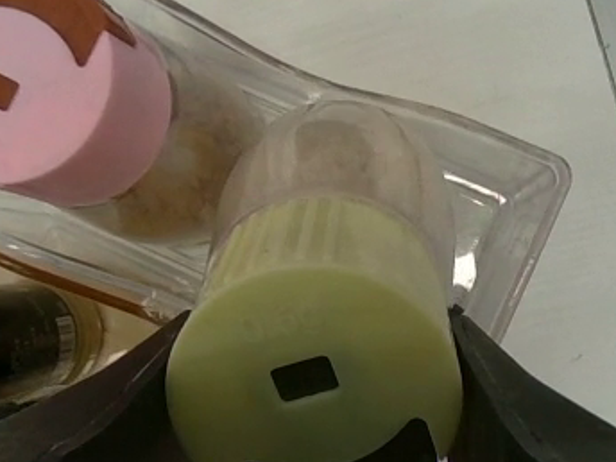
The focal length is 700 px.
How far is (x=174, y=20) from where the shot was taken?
25.5 centimetres

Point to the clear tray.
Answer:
(523, 197)

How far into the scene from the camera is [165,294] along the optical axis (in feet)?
0.81

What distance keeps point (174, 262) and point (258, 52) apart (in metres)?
0.08

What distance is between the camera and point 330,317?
106mm

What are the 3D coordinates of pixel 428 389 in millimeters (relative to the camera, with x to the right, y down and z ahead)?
(19, 25, 109)

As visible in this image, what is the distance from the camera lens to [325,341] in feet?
0.35

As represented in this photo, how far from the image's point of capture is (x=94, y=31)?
14.3 cm

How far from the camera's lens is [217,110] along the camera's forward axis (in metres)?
0.21

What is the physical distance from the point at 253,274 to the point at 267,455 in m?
0.03

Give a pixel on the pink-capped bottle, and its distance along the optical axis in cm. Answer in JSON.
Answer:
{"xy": [34, 81], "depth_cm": 14.4}

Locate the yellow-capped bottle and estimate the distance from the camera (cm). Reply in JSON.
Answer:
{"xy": [321, 262], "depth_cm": 10.5}

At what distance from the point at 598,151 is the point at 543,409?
0.546ft

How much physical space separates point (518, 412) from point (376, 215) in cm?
4.5

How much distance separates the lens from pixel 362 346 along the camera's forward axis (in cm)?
10.7

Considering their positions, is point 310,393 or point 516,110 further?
point 516,110

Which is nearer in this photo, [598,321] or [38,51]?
[38,51]

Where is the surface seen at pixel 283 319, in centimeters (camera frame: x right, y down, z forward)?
(-0.4, 1.3, 10.6)

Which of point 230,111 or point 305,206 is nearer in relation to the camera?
point 305,206

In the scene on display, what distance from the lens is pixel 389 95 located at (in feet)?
0.80
